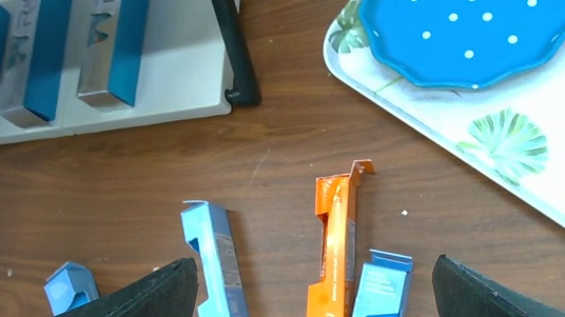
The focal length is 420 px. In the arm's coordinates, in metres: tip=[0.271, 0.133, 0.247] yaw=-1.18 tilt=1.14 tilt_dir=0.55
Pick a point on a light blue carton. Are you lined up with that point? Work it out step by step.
Light blue carton: pixel (380, 304)
Spot straight below the gripper: (400, 294)
Error right in the picture ≈ -0.017 m
Error up in the picture ≈ -0.008 m
Picture right, in the arm's axes = (cos(yaw), sin(yaw)) = (cos(-1.18), sin(-1.18)) = (0.381, -0.925)
Picture up, in the arm's axes = (-sin(yaw), cos(yaw)) = (0.925, 0.381)
Move = error right × picture right + error up × picture up = -0.017 × (0.381, -0.925) + (-0.008) × (0.925, 0.381) = (-0.014, 0.013) m
Target = tip + move = (0.271, 0.133) + (-0.014, 0.013) = (0.257, 0.146) m
Length of the move = √((-0.014)² + 0.013²) = 0.019 m
Lined up (within 0.02 m)? 0.019 < 0.02, so yes
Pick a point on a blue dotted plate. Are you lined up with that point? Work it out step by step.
Blue dotted plate: pixel (450, 21)
Spot straight below the gripper: (400, 294)
Error right in the picture ≈ 0.057 m
Error up in the picture ≈ 0.244 m
Picture right, in the arm's axes = (cos(yaw), sin(yaw)) = (cos(-1.18), sin(-1.18)) = (0.381, -0.925)
Picture up, in the arm's axes = (-sin(yaw), cos(yaw)) = (0.925, 0.381)
Move = error right × picture right + error up × picture up = 0.057 × (0.381, -0.925) + 0.244 × (0.925, 0.381) = (0.247, 0.040) m
Target = tip + move = (0.271, 0.133) + (0.247, 0.040) = (0.518, 0.173) m
Length of the move = √(0.247² + 0.040²) = 0.250 m
Lined up (within 0.02 m)? 0.250 ≥ 0.02, so no
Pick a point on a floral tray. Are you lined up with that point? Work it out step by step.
Floral tray: pixel (556, 134)
Spot straight below the gripper: (400, 294)
Error right in the picture ≈ 0.131 m
Error up in the picture ≈ 0.128 m
Picture right, in the arm's axes = (cos(yaw), sin(yaw)) = (cos(-1.18), sin(-1.18)) = (0.381, -0.925)
Picture up, in the arm's axes = (-sin(yaw), cos(yaw)) = (0.925, 0.381)
Move = error right × picture right + error up × picture up = 0.131 × (0.381, -0.925) + 0.128 × (0.925, 0.381) = (0.168, -0.072) m
Target = tip + move = (0.271, 0.133) + (0.168, -0.072) = (0.439, 0.061) m
Length of the move = √(0.168² + (-0.072)²) = 0.183 m
Lined up (within 0.02 m)? 0.183 ≥ 0.02, so no
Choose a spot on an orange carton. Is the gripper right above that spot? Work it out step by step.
Orange carton: pixel (331, 297)
Spot straight below the gripper: (400, 294)
Error right in the picture ≈ -0.057 m
Error up in the picture ≈ -0.001 m
Picture right, in the arm's axes = (cos(yaw), sin(yaw)) = (cos(-1.18), sin(-1.18)) = (0.381, -0.925)
Picture up, in the arm's axes = (-sin(yaw), cos(yaw)) = (0.925, 0.381)
Move = error right × picture right + error up × picture up = -0.057 × (0.381, -0.925) + (-0.001) × (0.925, 0.381) = (-0.023, 0.052) m
Target = tip + move = (0.271, 0.133) + (-0.023, 0.052) = (0.248, 0.185) m
Length of the move = √((-0.023)² + 0.052²) = 0.057 m
Lined up (within 0.02 m)? 0.057 ≥ 0.02, so no
